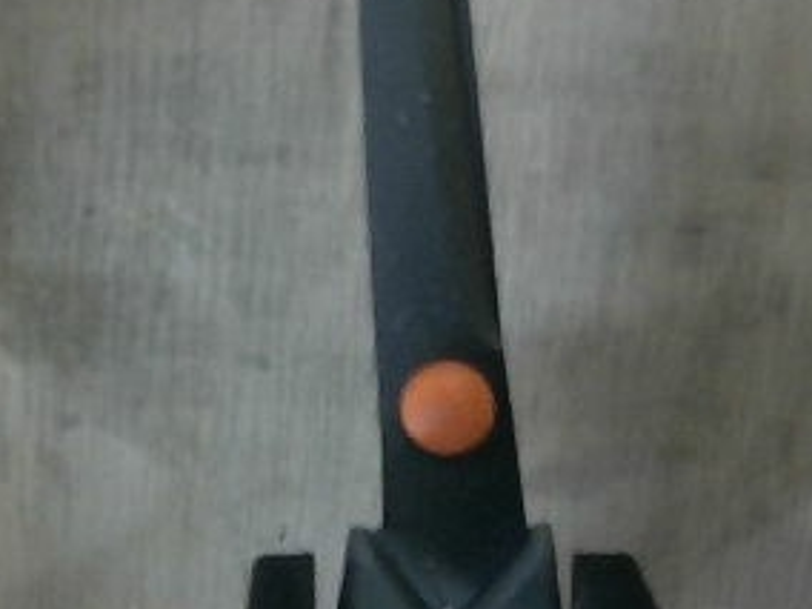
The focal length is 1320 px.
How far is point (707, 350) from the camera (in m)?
0.169
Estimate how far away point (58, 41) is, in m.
0.161
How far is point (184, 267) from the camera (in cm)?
17.0
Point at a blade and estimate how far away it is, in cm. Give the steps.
Position in the image: (456, 510)
Endpoints: (364, 106), (475, 94)
Span in pixels = √((475 − 364)² + (106 − 94)²) = 112 px
Physical span ≈ 1.3 cm
Distance from the camera = focal length × physical span ÷ span in pixels = 1320 × 1.3 ÷ 112 = 15.3 cm
